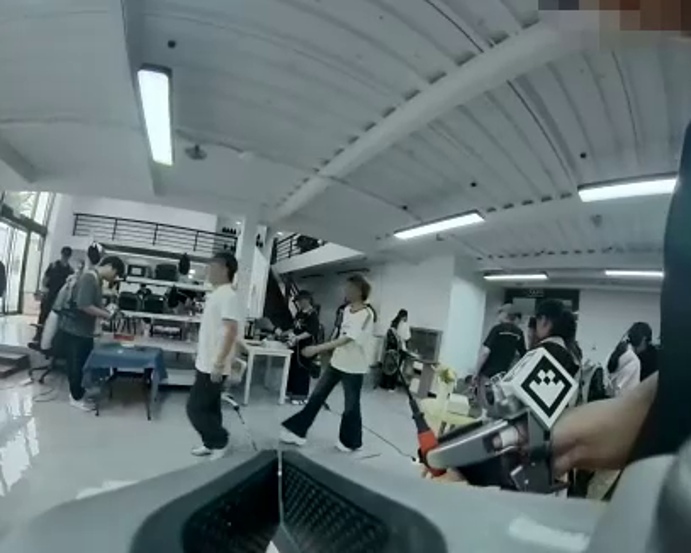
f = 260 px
The spot at pixel (109, 297) and the spot at pixel (325, 238): which of them is farther from the lens? Return JSON.
Answer:
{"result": "spot at pixel (325, 238)"}
The spot at pixel (462, 299) and the spot at pixel (348, 167): which of them is farther from the lens? Return JSON.
Answer:
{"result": "spot at pixel (462, 299)"}
How far are the spot at pixel (462, 299) and the spot at pixel (109, 297) from each other? Use meters. Return JSON.
Answer:
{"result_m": 5.85}
Give me the depth of the spot at pixel (335, 431). Use meters. Return JSON.
Answer:
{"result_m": 2.53}
Depth to the spot at pixel (112, 341), please. Use meters. Return JSON.
Answer:
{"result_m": 2.01}
How much is the distance from the spot at pixel (55, 189) to the spot at pixel (335, 431)? Use meters. Return JSON.
Answer:
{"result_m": 5.01}
